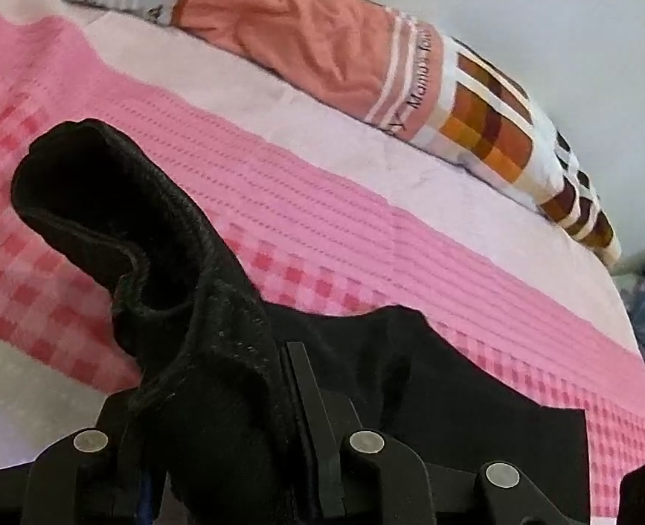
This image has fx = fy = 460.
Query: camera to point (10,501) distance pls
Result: About 5.6 centimetres from the camera.
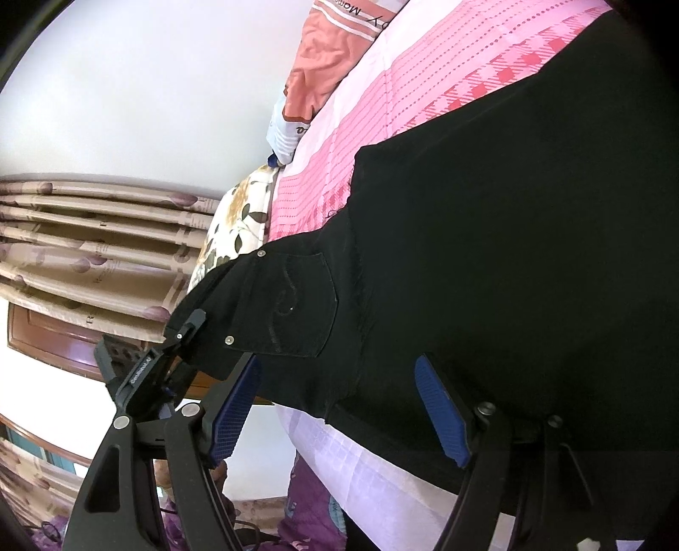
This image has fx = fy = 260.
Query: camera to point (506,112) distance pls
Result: About 9.0 centimetres from the camera.
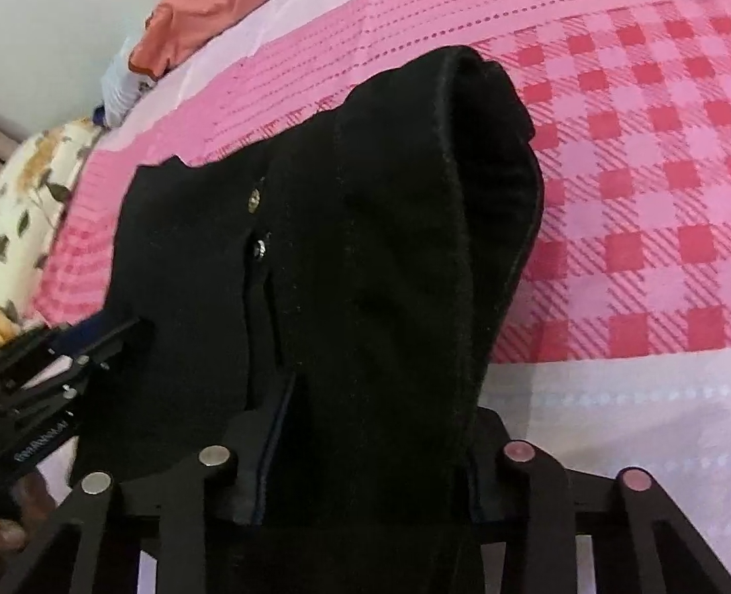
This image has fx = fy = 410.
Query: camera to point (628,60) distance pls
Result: About 12.0 centimetres from the camera.
